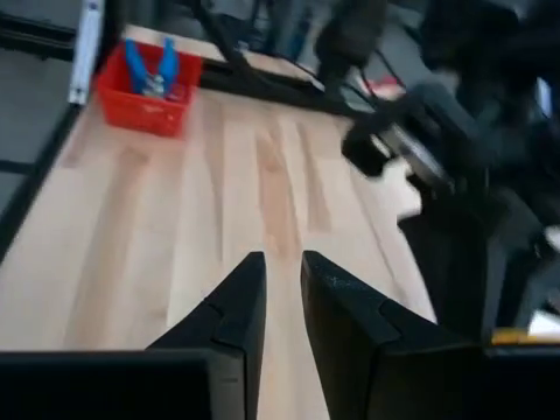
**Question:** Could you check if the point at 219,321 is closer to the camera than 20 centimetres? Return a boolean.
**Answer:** true

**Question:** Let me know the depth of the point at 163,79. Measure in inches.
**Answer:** 19.5 inches

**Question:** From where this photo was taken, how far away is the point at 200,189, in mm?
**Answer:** 433 millimetres

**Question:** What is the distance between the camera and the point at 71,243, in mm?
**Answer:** 332 millimetres

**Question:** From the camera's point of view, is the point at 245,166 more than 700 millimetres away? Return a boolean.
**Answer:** false

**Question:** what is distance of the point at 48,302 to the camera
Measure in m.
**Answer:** 0.287 metres

